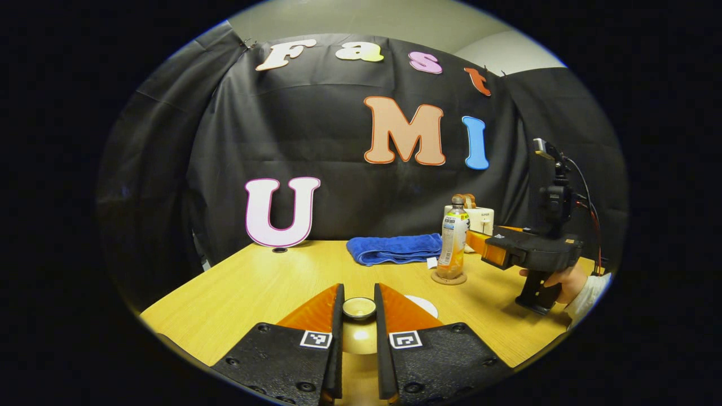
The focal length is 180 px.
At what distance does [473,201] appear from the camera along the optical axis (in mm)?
589

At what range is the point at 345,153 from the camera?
27.15 inches

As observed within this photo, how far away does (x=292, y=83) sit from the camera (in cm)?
61.0

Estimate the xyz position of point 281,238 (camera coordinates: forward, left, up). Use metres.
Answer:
(0.606, 0.289, -0.134)

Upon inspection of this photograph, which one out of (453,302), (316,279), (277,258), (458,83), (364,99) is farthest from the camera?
(458,83)

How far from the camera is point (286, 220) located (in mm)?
700

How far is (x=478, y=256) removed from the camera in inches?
19.65

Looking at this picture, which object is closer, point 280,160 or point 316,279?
point 316,279

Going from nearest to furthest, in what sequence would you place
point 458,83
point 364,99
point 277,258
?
1. point 277,258
2. point 364,99
3. point 458,83

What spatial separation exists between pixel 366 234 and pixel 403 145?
0.453 metres

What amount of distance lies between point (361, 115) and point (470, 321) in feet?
2.645

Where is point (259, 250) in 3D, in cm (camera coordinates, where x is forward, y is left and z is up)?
(53.7, 34.6, -17.5)

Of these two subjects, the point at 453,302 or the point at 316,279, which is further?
the point at 316,279

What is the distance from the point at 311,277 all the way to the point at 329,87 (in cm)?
82.6

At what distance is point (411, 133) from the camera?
0.684m

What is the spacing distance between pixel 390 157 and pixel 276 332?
2.311 ft

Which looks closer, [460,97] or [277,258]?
[277,258]

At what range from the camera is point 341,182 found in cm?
71.1

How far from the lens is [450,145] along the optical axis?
73.8 cm

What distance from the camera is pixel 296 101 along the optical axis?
63.1cm

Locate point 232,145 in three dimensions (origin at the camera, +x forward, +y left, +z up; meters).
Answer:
(0.599, 0.556, 0.296)

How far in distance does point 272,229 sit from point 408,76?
102.1 cm

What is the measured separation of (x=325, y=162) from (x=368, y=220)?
32.2 cm
